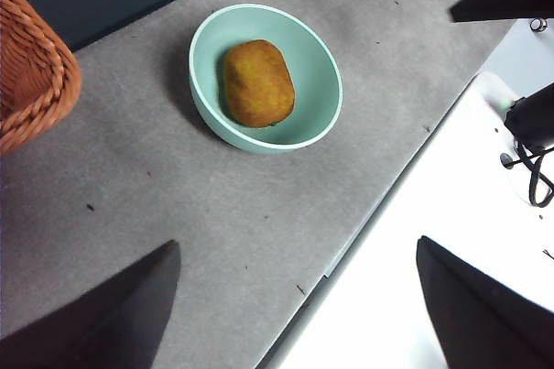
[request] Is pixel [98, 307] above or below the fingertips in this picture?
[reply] below
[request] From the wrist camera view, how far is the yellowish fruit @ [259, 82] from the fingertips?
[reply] roughly 20.9 centimetres
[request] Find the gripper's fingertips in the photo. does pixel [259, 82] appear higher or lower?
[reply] higher
